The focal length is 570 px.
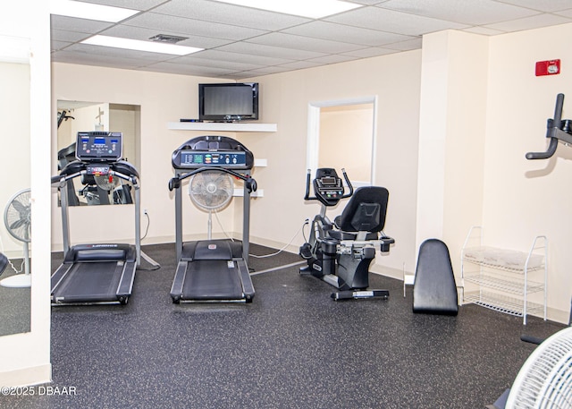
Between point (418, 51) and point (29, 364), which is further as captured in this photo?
point (418, 51)

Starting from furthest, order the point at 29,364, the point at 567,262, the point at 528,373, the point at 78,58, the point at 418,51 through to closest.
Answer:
the point at 78,58
the point at 418,51
the point at 567,262
the point at 29,364
the point at 528,373

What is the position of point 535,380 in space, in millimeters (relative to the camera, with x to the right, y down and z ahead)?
(584, 412, 1342)

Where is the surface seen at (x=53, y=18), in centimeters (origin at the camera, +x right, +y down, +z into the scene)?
(-208, -166, 514)

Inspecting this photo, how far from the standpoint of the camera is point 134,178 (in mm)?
6539

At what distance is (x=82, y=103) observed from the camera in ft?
26.4

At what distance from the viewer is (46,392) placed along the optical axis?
341 centimetres

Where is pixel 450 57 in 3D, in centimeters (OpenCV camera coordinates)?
(155, -138, 539)

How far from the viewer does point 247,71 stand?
27.4ft

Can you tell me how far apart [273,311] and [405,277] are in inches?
56.9

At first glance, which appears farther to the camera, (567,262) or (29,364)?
(567,262)

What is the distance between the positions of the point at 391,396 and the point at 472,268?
2.64 m

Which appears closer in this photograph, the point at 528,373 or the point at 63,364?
the point at 528,373

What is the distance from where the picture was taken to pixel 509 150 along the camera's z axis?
18.2 ft

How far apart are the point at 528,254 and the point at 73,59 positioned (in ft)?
19.7

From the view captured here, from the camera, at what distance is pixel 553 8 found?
175 inches

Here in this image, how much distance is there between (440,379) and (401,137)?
3.41 meters

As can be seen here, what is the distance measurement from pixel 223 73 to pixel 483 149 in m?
4.39

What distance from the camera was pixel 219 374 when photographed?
3.75m

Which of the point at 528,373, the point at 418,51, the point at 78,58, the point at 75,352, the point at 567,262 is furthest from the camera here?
the point at 78,58

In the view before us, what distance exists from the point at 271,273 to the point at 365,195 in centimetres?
191

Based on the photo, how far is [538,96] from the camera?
5.24m

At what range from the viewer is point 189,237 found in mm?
9086
